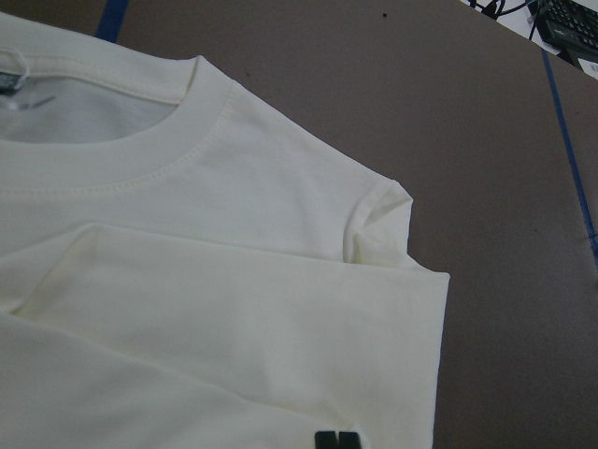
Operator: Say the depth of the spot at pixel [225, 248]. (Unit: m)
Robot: 0.209 m.
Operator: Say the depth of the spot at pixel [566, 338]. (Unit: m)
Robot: 0.305 m.
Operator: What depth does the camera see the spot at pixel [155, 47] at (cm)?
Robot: 23.9 cm.
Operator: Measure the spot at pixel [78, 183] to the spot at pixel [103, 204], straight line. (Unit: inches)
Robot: 0.5 in.
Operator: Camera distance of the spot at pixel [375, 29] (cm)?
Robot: 34.2 cm.
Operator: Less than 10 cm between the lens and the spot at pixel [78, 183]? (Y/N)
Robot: N.
